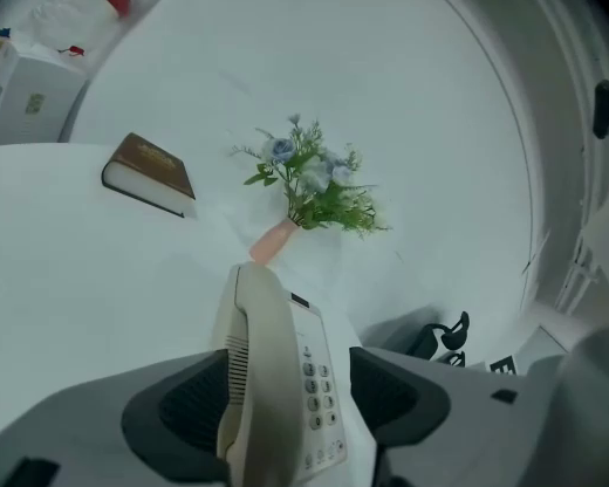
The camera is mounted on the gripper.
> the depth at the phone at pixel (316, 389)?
approximately 6.1 inches
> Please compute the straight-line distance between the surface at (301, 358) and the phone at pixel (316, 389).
approximately 1.5 inches
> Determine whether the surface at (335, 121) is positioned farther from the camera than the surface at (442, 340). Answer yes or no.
no
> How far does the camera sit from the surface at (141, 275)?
approximately 5.9 inches
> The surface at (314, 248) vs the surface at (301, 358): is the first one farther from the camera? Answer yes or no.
yes
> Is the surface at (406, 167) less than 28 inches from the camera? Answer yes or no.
yes
